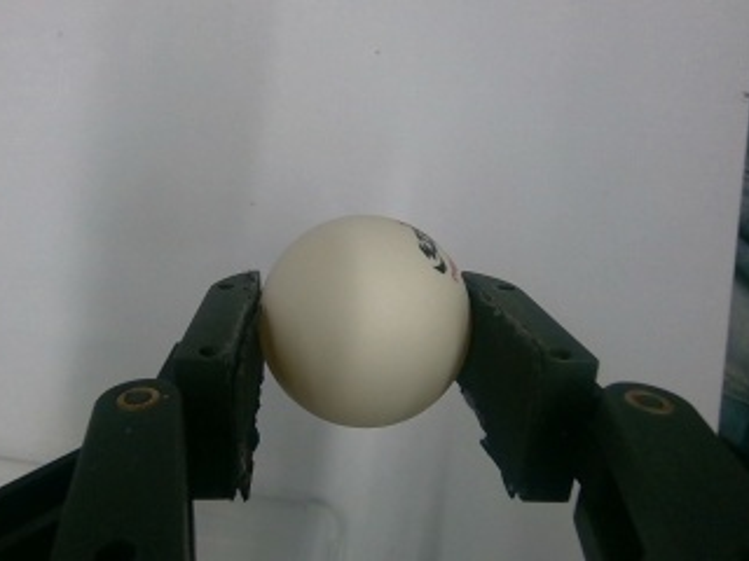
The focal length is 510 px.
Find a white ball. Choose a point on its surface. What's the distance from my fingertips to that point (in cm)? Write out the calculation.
Where the fingertips would meet: pixel (359, 314), depth ≈ 11.4 cm
White ball: pixel (366, 309), depth ≈ 7.2 cm
Ahead = object depth - fingertip depth = 7.2 - 11.4 = -4.2 cm
Right of the fingertips ≈ -0.3 cm
Down from the fingertips ≈ -0.3 cm
Straight-line distance = sqrt(ahead^2 + right^2 + down^2) = sqrt((-4.2)^2 + (-0.3)^2 + (-0.3)^2) = 4.2 cm
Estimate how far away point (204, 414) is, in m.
0.065
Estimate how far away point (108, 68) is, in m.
0.199
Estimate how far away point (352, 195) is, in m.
0.189
